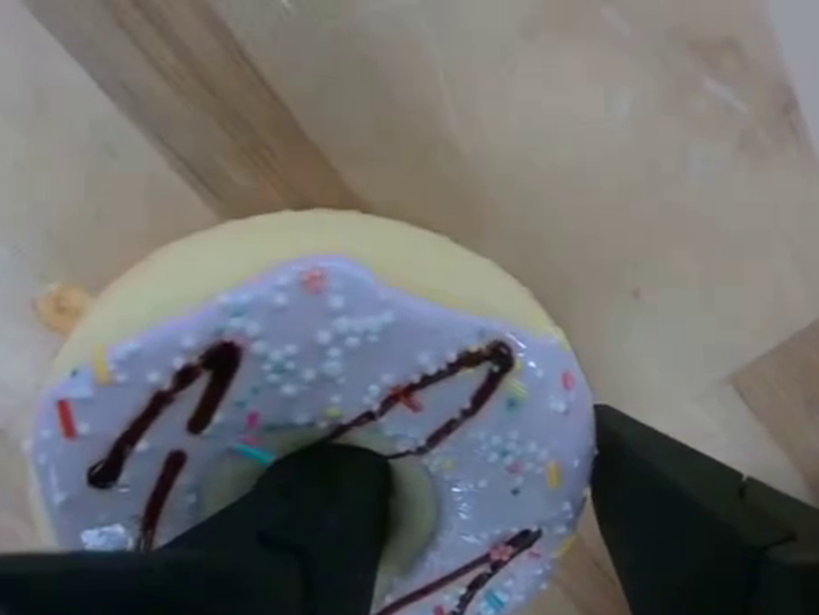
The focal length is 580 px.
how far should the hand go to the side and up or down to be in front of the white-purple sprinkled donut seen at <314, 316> 1.0 in to the left, then 1.2 in up
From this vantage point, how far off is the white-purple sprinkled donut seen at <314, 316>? 2.9 in
